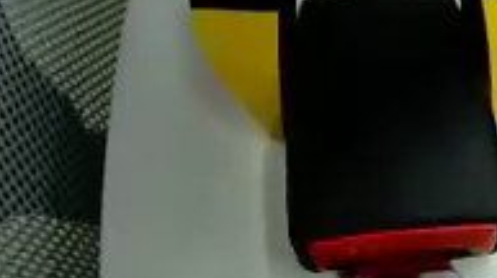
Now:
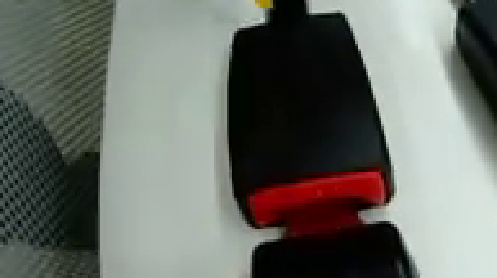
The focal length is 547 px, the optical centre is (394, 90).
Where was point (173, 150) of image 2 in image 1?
[201, 154]
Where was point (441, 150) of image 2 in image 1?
out of view
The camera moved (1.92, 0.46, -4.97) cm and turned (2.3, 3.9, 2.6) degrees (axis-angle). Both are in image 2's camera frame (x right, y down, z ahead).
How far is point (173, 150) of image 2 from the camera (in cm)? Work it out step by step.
Same point in image 1: (201, 154)
Lens distortion: too large to triangulate
Depth ≈ 19.8 cm
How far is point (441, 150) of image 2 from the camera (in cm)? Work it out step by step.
Same point in image 1: out of view, so can't triangulate
Depth ≈ 20.4 cm
